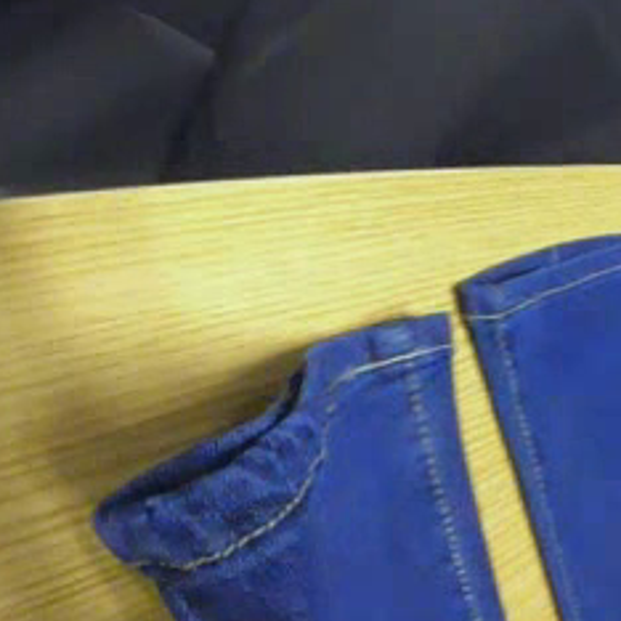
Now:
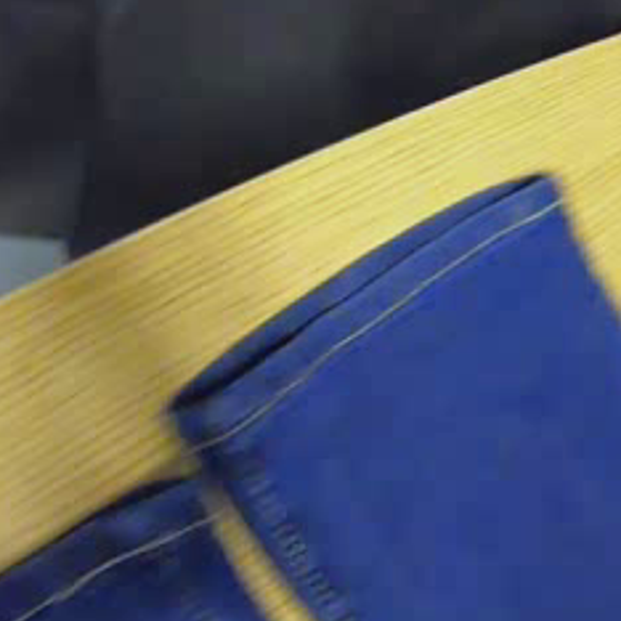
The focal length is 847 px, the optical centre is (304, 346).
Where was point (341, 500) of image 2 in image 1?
[544, 401]
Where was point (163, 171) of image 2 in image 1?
hidden
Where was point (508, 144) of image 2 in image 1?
out of view
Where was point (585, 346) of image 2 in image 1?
out of view
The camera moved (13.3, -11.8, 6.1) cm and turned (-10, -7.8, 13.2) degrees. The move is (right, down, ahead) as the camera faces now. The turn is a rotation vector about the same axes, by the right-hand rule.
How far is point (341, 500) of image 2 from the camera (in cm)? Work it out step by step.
Same point in image 1: (544, 401)
Lens distortion: too large to triangulate
Depth ≈ 26.9 cm
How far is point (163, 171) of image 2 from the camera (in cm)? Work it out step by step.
Same point in image 1: hidden, so can't triangulate
Depth ≈ 87.4 cm
